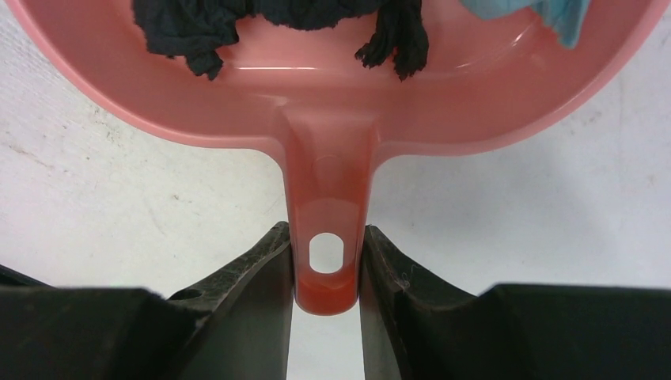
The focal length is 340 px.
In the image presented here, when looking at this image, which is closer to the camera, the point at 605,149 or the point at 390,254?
the point at 390,254

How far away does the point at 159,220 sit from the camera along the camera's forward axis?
191mm

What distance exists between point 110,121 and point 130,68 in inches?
2.72

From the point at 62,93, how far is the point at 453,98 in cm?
15.6

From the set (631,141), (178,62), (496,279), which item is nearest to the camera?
(178,62)

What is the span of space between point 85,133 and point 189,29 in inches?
3.82

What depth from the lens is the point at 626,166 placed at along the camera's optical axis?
0.151 metres

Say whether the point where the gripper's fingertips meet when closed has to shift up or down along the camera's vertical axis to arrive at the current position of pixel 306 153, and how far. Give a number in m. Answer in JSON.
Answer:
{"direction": "up", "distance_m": 0.029}

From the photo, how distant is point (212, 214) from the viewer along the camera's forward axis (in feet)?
0.607

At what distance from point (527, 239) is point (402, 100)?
0.125 meters

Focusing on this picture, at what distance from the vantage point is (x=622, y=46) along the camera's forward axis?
77mm

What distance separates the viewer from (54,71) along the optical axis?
13.7cm

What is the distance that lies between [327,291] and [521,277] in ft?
0.461

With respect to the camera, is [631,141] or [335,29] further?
[631,141]

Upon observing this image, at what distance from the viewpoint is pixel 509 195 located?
0.165 meters

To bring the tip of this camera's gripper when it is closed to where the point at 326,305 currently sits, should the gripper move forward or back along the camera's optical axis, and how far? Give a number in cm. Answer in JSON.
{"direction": "back", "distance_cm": 2.2}

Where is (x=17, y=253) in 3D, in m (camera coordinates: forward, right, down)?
(0.219, -0.204, 0.041)

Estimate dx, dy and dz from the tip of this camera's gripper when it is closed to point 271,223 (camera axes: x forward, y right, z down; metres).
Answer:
(0.037, -0.031, 0.000)

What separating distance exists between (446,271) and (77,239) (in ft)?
0.735

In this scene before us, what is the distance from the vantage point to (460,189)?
165 mm

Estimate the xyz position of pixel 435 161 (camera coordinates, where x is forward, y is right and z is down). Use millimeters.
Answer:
(155, 46, -12)

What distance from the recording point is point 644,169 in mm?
151

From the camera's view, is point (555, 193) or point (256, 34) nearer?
point (256, 34)

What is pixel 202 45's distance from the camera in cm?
9.7

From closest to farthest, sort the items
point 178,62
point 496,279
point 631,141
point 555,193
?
point 178,62
point 631,141
point 555,193
point 496,279

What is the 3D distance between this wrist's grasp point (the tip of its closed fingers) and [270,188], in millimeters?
40

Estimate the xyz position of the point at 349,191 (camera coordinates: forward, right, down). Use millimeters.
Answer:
(108, 5, 1)
